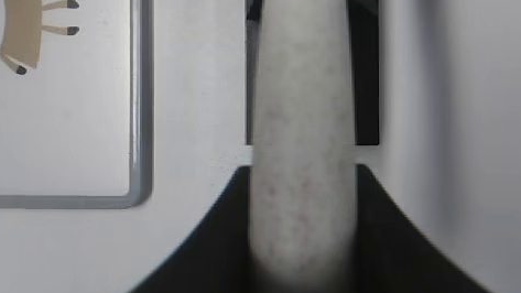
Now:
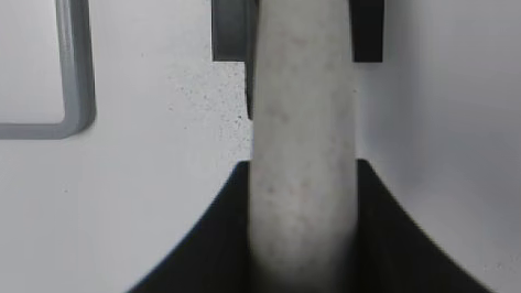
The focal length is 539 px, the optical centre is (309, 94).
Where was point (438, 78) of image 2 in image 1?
[427, 159]
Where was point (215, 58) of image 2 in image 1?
[247, 143]
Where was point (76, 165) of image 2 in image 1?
[132, 232]
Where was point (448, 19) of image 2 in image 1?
[431, 111]
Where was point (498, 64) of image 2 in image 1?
[475, 147]
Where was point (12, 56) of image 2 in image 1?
[92, 142]
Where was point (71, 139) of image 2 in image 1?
[130, 210]
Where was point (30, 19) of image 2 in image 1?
[109, 113]
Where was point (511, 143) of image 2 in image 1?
[492, 215]
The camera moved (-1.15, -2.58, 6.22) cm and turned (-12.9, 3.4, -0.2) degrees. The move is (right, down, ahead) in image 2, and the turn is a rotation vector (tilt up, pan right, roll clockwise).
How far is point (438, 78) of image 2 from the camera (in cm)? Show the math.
In image 1: (427, 159)
Lens distortion: small
Without the rotation = (427, 159) rotated by (12.9, -3.4, 0.2) degrees = (394, 37)
Parallax in x = 394 - 438 = -44 px
Pixels from centre = 394 - 309 = 85 px
Depth = (focal length * move right - pixels from centre * move ahead) / parallax = (539 * (-1.15) - 85 * 6.22) / (-44) = (-619.85 - 528.7) / (-44) = -1148.55 / (-44) = 26.1 cm
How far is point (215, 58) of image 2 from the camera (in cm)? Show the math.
In image 1: (247, 143)
Lens distortion: small
Without the rotation = (247, 143) rotated by (12.9, -3.4, 0.2) degrees = (214, 21)
Parallax in y = 21 - 58 = -37 px
Pixels from centre = 21 - 94 = -73 px
Depth = (focal length * move down - pixels from centre * move ahead) / parallax = (539 * (-2.58) - (-73) * 6.22) / (-37) = (-1390.62 - (-454.06)) / (-37) = -936.56 / (-37) = 25.3 cm
